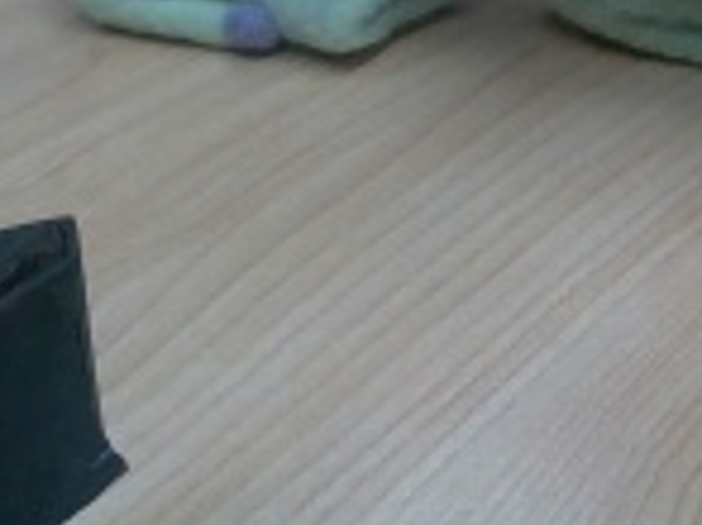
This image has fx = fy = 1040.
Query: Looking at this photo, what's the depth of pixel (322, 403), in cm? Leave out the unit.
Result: 18.3
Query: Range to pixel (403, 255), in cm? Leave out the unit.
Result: 21.5
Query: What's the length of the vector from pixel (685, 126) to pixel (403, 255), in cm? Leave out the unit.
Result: 8.3
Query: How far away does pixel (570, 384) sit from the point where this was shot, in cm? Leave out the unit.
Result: 18.0
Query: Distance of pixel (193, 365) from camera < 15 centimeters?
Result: No.
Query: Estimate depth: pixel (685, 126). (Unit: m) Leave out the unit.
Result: 0.245
